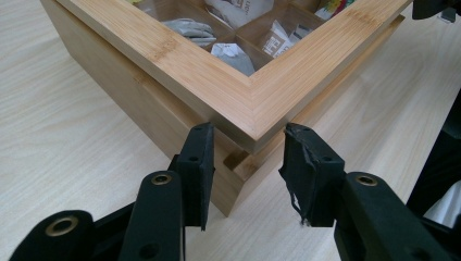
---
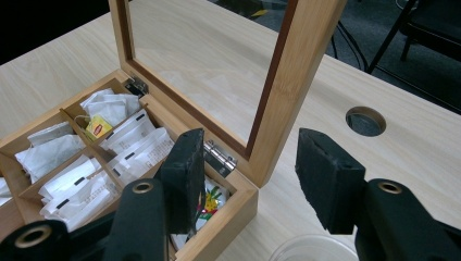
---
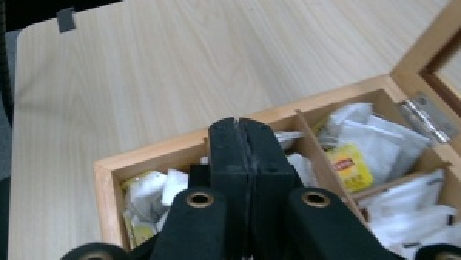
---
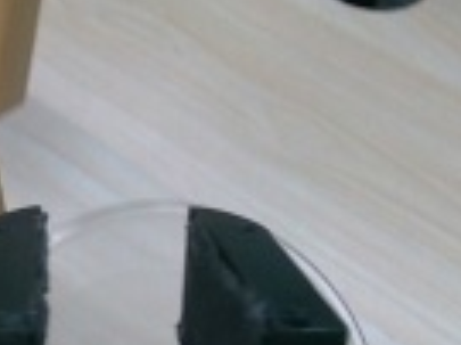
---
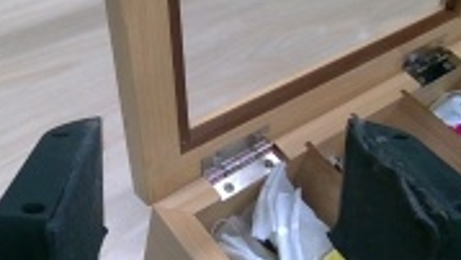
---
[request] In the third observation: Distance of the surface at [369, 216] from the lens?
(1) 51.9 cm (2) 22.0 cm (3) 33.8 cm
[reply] (2) 22.0 cm
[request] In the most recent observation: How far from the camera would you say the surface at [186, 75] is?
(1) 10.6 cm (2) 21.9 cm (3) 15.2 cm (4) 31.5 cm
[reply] (2) 21.9 cm
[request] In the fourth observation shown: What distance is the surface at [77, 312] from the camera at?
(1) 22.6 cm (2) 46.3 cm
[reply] (1) 22.6 cm
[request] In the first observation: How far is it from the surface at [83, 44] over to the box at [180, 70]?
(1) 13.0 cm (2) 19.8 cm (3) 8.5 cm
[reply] (1) 13.0 cm
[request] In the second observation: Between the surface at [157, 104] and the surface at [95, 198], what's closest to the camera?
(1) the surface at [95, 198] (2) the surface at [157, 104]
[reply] (1) the surface at [95, 198]
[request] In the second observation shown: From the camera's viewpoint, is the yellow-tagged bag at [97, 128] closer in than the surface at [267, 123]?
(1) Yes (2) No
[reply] (2) No
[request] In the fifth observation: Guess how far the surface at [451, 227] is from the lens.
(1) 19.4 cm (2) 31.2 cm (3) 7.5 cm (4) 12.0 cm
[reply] (3) 7.5 cm
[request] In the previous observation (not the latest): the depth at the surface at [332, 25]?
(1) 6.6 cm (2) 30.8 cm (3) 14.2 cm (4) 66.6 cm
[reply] (2) 30.8 cm
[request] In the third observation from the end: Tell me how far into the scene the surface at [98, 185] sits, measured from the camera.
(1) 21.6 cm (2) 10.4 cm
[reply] (1) 21.6 cm
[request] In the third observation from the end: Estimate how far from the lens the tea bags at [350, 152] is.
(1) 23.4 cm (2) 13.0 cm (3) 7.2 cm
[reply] (1) 23.4 cm
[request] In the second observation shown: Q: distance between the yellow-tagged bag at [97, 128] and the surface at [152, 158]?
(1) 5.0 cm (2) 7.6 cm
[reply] (2) 7.6 cm
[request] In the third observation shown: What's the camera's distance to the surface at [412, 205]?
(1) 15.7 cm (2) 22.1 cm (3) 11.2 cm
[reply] (2) 22.1 cm
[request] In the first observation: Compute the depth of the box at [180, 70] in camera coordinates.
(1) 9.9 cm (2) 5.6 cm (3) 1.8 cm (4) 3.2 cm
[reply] (1) 9.9 cm
